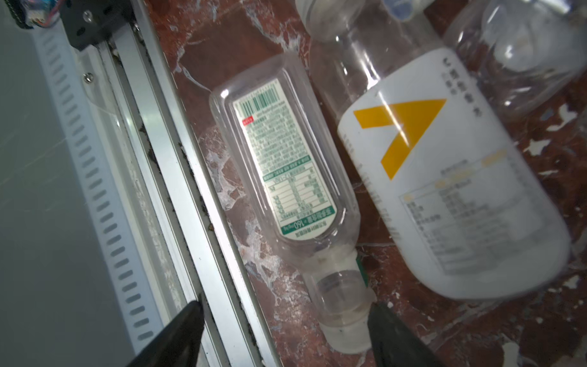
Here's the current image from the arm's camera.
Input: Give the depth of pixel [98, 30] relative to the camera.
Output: approx. 19.8 cm
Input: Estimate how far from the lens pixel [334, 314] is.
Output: approx. 12.8 cm
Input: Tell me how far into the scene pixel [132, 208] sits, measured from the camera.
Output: approx. 19.6 cm
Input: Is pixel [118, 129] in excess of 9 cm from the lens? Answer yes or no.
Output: yes
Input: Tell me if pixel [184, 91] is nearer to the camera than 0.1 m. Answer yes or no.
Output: no
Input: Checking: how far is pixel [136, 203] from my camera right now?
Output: approx. 19.5 cm
